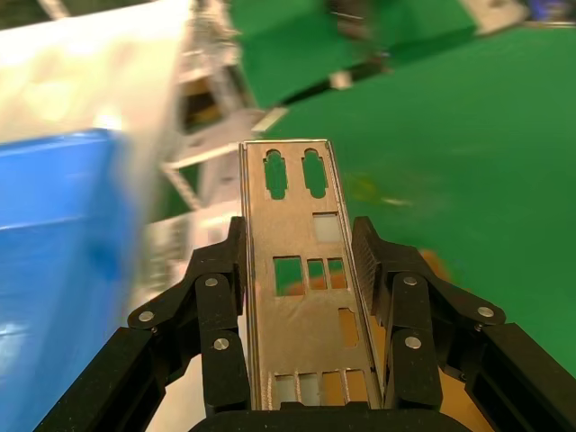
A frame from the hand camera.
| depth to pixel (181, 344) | 4 in |
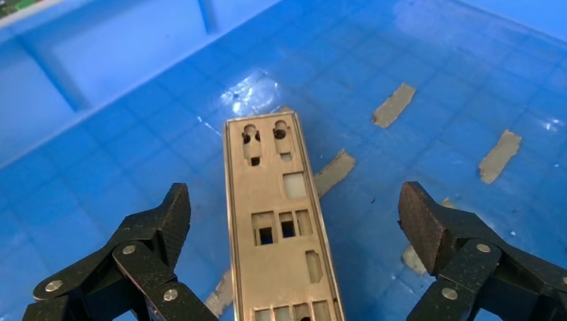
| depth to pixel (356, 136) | 9 in |
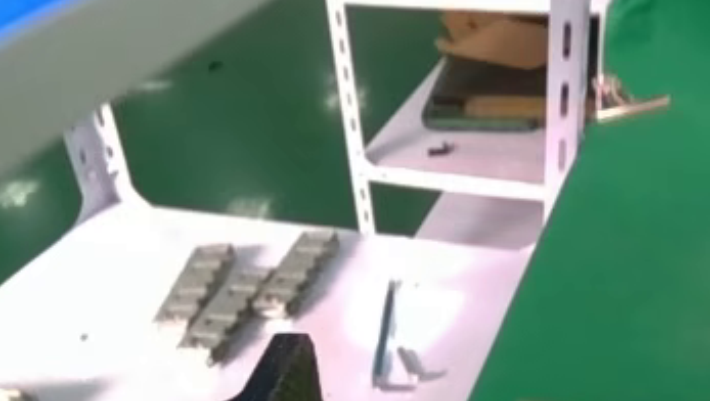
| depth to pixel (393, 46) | 117 in |
